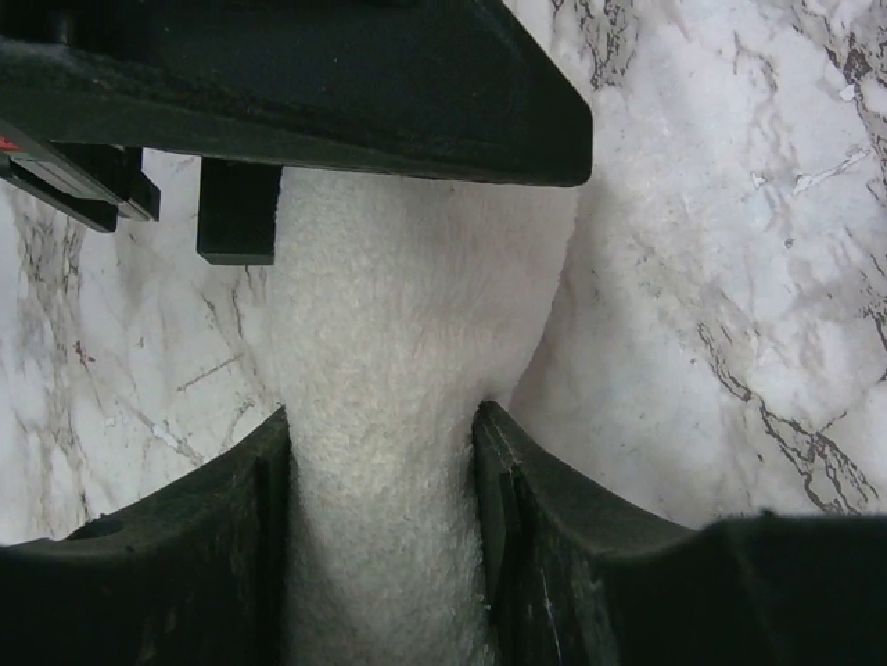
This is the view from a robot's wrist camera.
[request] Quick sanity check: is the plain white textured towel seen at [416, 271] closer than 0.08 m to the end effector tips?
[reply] Yes.
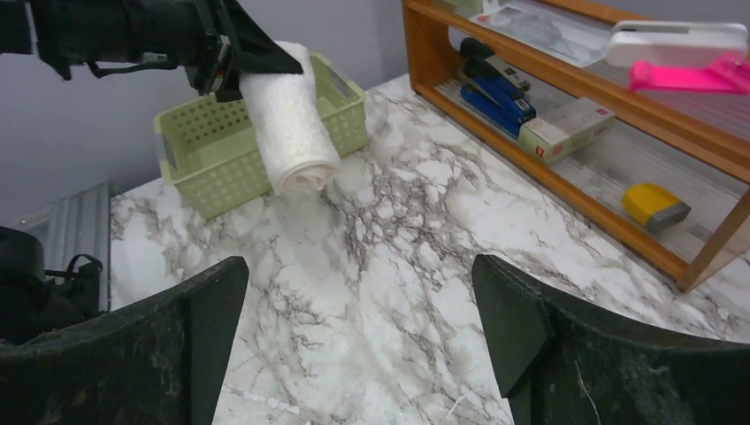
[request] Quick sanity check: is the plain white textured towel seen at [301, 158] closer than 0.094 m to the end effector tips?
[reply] No.
